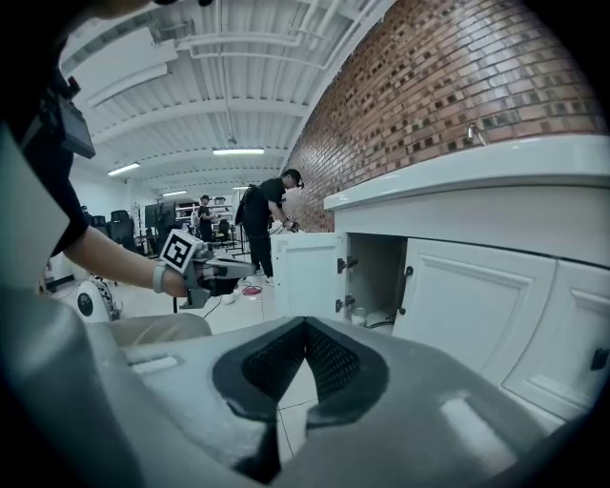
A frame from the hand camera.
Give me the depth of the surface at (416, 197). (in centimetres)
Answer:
Close to 26.2 centimetres.
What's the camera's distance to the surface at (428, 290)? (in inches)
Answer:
Estimated at 9.7 inches.
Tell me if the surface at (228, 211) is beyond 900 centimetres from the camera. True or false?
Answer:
false
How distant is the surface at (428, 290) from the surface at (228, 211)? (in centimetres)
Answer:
I get 567.0 centimetres.
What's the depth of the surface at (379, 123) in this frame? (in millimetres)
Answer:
Its depth is about 770 millimetres.
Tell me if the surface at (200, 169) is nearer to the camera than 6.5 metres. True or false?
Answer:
true
